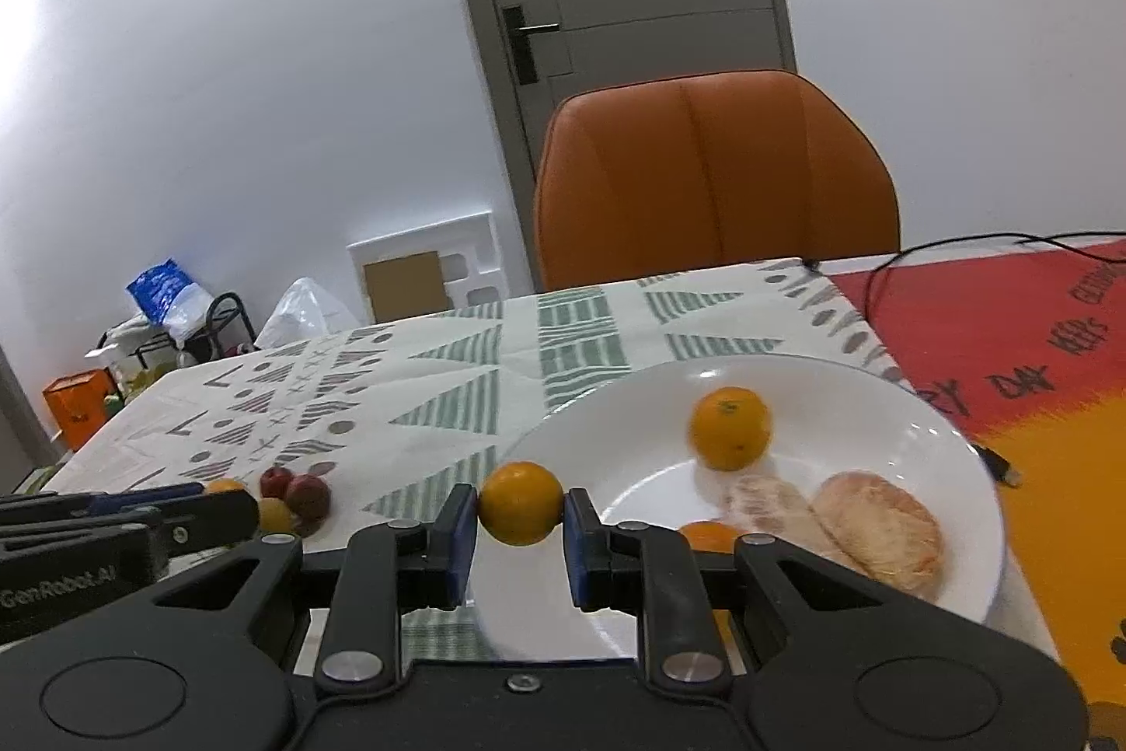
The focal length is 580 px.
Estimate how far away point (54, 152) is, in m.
1.611
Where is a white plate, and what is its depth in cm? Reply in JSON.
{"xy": [857, 391], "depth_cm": 24.1}
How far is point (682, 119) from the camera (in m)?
0.697
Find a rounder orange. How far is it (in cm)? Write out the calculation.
Pixel: (522, 503)
Edge pixels: (514, 546), (526, 461)
Apparent span = √((526 − 514)² + (546 − 461)²) = 86 px
Actual span ≈ 2.1 cm
Distance from the camera = focal length × actual span ÷ apparent span = 580 × 2.1 ÷ 86 = 14.2 cm
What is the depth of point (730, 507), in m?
0.216
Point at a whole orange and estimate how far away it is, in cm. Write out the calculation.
Pixel: (730, 429)
Edge pixels: (730, 386), (730, 472)
Apparent span = 472 − 386 = 86 px
Actual span ≈ 3.9 cm
Distance from the camera = focal length × actual span ÷ apparent span = 580 × 3.9 ÷ 86 = 26.3 cm
